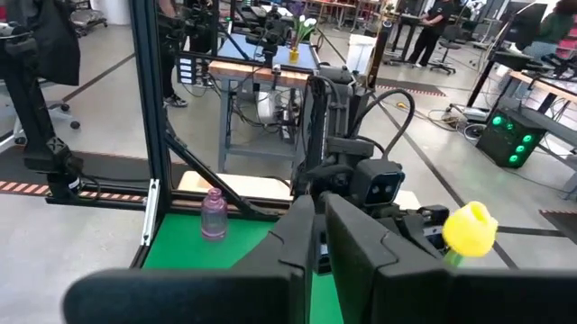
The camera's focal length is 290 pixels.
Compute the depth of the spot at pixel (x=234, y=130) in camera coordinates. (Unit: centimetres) About 254.3 centimetres
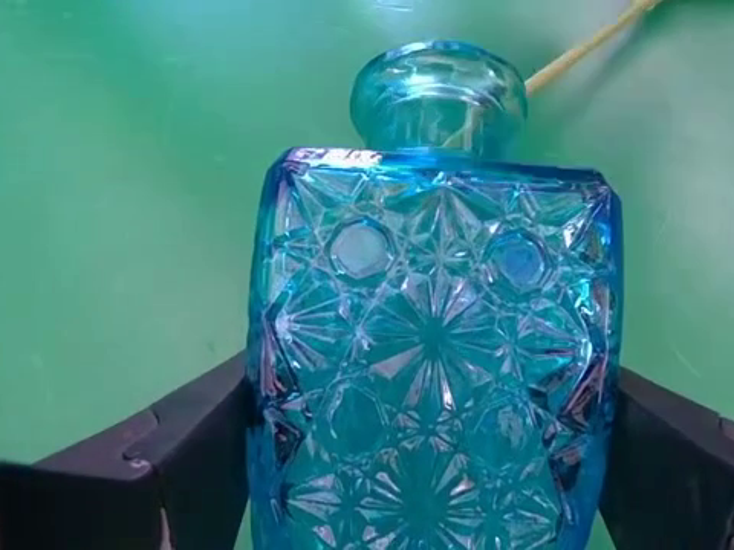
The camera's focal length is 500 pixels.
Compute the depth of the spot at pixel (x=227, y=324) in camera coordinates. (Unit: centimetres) About 14.4 centimetres
